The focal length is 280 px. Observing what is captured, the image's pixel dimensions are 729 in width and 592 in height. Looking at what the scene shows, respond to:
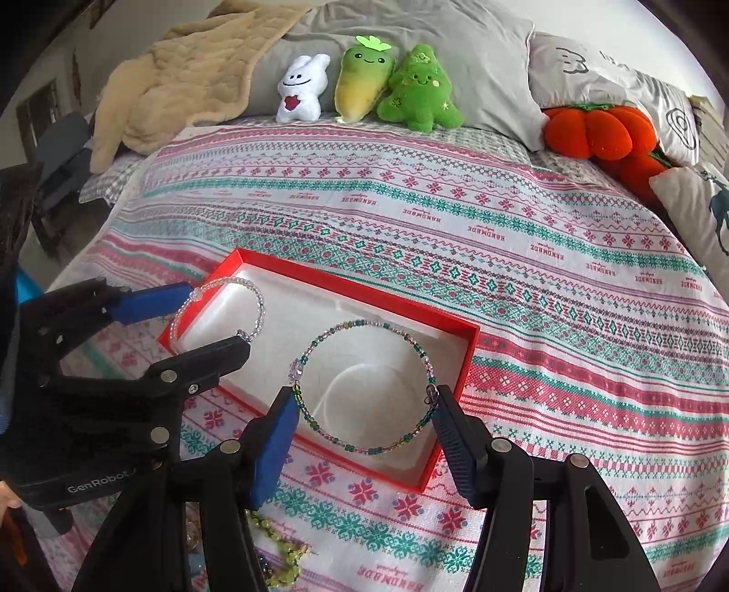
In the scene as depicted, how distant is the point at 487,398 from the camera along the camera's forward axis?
17.1 cm

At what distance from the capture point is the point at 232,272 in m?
0.192

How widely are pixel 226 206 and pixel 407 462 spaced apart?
12.95 inches

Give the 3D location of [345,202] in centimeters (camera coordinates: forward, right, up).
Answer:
(29.3, -2.3, 13.0)

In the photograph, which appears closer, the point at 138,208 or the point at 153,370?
the point at 153,370

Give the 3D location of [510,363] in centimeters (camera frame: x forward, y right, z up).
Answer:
(18.0, 10.3, -3.1)

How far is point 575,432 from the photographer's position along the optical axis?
0.149 meters

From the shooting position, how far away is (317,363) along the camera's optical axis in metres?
0.158

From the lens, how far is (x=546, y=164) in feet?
1.458

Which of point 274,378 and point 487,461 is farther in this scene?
point 274,378

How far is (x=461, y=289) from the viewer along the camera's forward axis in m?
0.225

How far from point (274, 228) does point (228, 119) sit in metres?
0.558

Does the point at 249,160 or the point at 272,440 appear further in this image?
the point at 249,160

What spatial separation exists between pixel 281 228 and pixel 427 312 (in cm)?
17.8

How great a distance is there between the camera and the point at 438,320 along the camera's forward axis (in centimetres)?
15.4

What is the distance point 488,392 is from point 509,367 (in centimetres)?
2.4

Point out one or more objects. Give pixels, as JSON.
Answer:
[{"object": "beige blanket", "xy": [192, 73]}, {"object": "clear bracelet", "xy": [260, 310]}, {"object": "green bead strand", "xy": [287, 554]}]

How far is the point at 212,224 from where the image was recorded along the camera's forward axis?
0.907 ft
